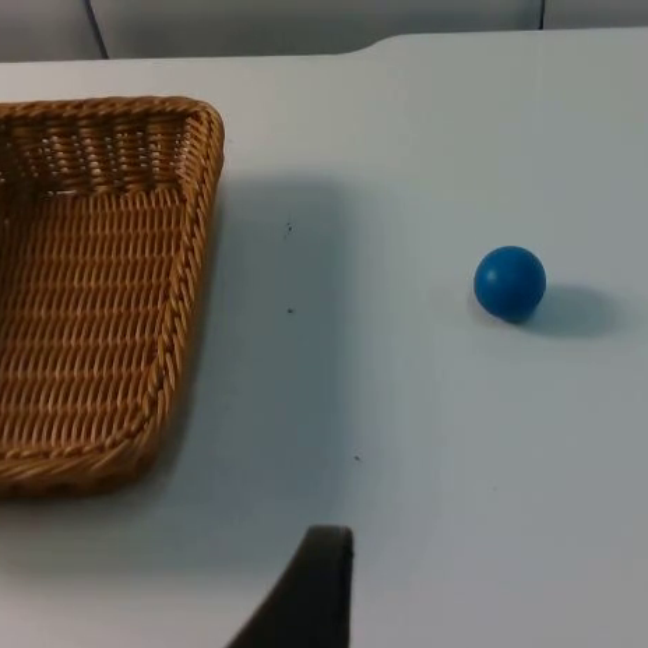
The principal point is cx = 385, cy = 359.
(1) Can you work out the 3D position of the blue ball relative to the camera? Please use x right, y down, z forward and give the numbers in m.
Solution: (0.072, -0.047, 0.496)
